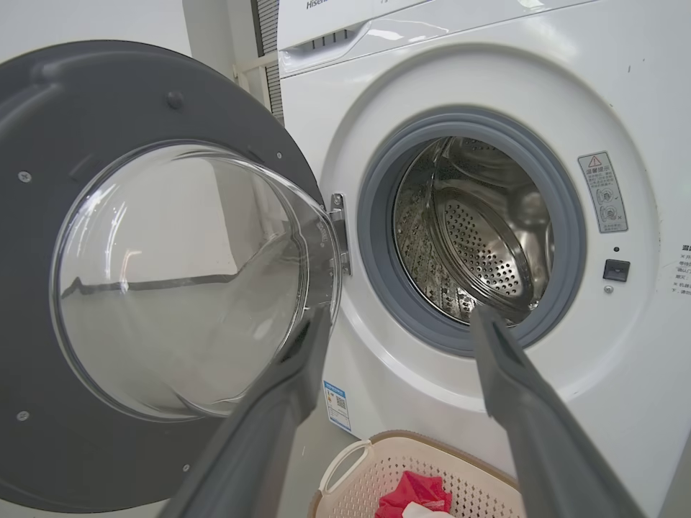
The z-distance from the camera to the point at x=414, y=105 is 46.6 centimeters.
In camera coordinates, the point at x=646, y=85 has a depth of 28.2 centimeters.
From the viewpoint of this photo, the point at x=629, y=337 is 33.6 centimeters away.
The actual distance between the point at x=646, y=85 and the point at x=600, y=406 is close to 33.4 centimeters.
